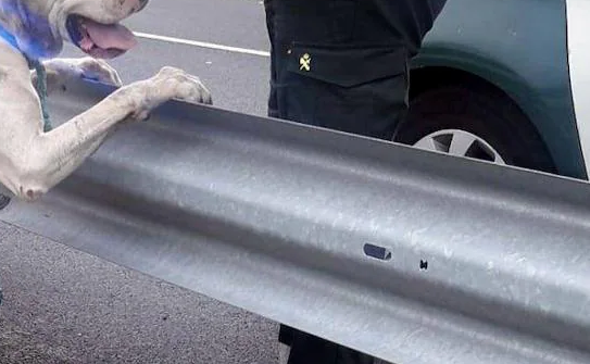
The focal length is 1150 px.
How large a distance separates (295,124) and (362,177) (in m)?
0.17

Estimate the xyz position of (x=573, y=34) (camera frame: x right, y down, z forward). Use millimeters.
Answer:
(733, -392, 3084)

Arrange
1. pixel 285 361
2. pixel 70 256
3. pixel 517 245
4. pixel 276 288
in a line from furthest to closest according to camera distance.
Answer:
pixel 70 256
pixel 285 361
pixel 276 288
pixel 517 245

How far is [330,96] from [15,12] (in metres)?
0.82

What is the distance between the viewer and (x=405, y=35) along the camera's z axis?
2724 mm

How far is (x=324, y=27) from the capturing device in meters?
2.67

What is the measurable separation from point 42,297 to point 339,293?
215 centimetres

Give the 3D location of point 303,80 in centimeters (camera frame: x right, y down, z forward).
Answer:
(2, -24, 274)

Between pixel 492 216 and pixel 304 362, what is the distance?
93 centimetres

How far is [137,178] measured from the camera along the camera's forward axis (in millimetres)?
2550

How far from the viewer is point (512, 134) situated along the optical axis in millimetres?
3397

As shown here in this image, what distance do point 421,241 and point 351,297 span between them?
0.22 metres

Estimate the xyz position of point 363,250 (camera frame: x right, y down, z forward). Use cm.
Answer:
(12, 12, 211)

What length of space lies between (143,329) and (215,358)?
324 millimetres

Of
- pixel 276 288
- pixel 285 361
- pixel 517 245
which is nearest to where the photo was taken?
pixel 517 245

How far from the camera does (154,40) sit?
9.05 m

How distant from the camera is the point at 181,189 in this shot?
243 centimetres

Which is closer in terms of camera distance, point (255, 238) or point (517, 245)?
point (517, 245)

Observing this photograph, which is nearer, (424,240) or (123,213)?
(424,240)

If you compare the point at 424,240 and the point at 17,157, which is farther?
the point at 17,157

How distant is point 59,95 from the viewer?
9.26ft

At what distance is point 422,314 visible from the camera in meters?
2.09

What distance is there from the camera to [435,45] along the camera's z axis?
347cm
